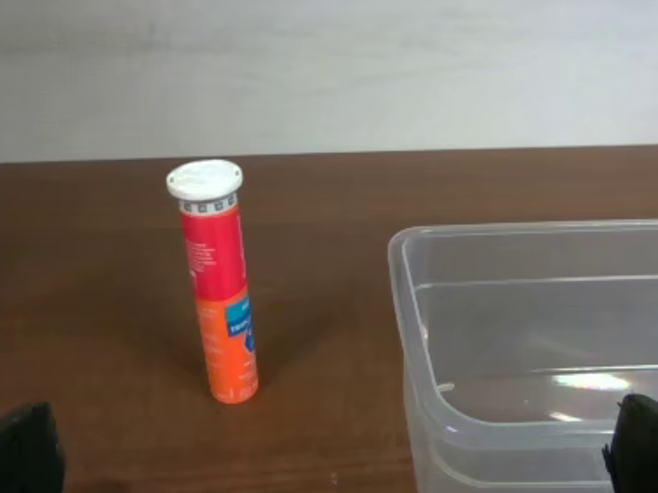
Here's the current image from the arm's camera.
**What distance separates the spot at pixel (190,178) from the camera, in inches? Round it.**
about 11 inches

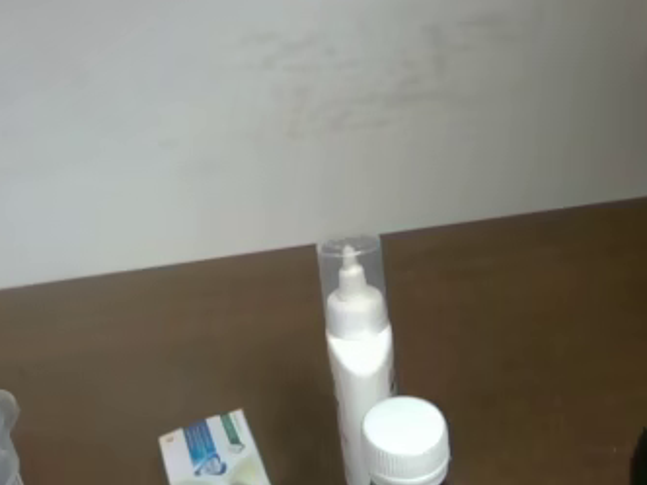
**What distance separates the spot at pixel (330,195) from the camera, in inches? Round it.**
about 25 inches

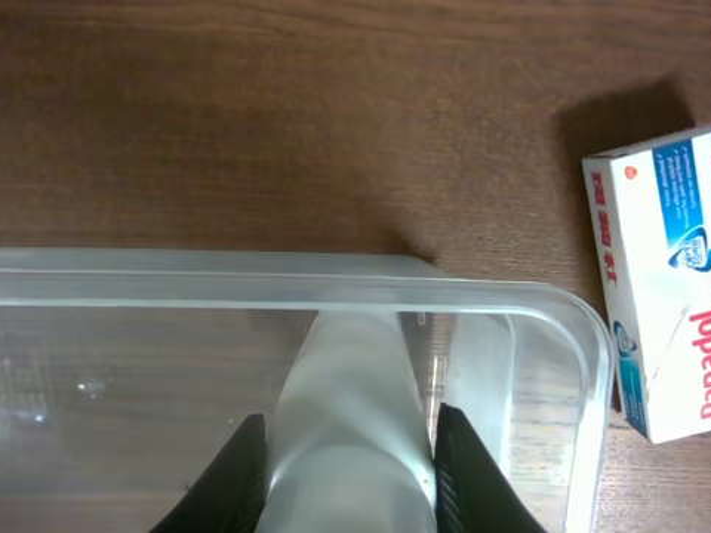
**What distance separates the white Panadol box seen at (682,282) from the camera, in inches? Round it.**
about 7 inches

